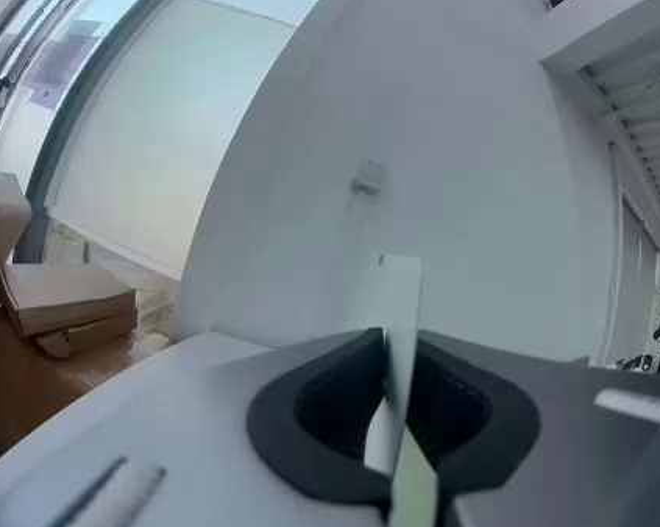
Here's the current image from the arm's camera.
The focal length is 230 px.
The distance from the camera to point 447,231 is 66.8 centimetres.
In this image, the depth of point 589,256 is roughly 86.0 centimetres.
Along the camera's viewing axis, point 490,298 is 71.3 centimetres out.
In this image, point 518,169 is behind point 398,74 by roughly 11.0 centimetres.
